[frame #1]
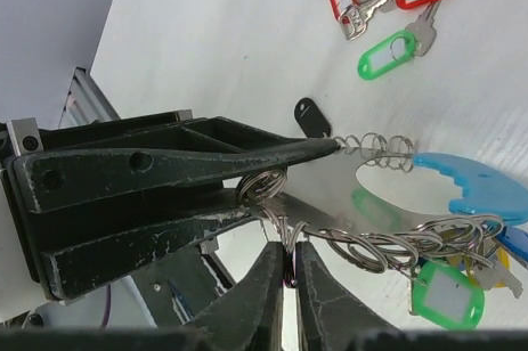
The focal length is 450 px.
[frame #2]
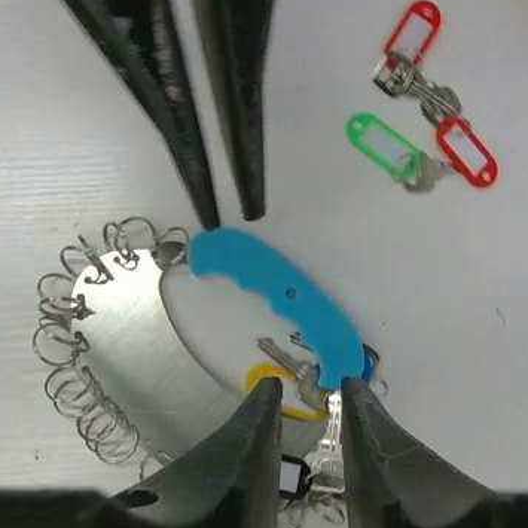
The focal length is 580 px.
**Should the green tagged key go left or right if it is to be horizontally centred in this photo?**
left

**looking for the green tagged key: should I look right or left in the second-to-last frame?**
right

